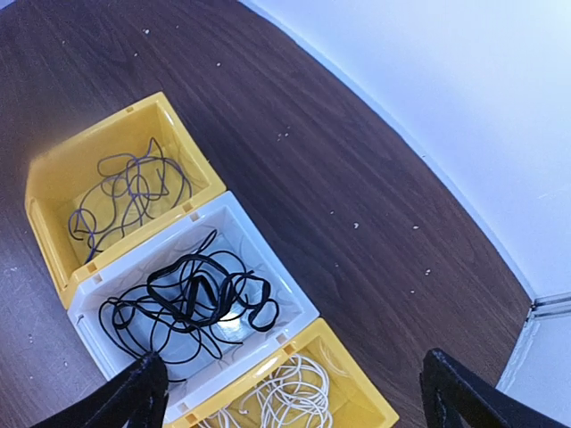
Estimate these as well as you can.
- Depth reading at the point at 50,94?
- About 29.8 centimetres.
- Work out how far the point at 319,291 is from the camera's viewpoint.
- About 30.7 centimetres.
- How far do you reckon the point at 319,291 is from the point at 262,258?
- About 10.8 centimetres.
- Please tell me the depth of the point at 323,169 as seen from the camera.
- About 35.8 centimetres.
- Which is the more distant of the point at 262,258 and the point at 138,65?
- The point at 138,65.
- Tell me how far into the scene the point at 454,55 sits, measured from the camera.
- About 30.2 centimetres.
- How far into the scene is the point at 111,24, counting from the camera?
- About 36.1 centimetres.
